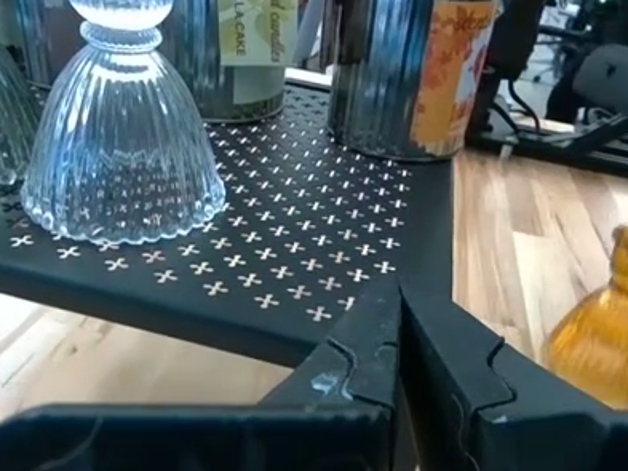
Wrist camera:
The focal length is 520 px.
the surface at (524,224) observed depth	49.1 centimetres
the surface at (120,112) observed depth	16.6 centimetres
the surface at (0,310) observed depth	32.7 centimetres
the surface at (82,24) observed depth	16.3 centimetres
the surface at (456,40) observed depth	22.7 centimetres
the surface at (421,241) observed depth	19.1 centimetres
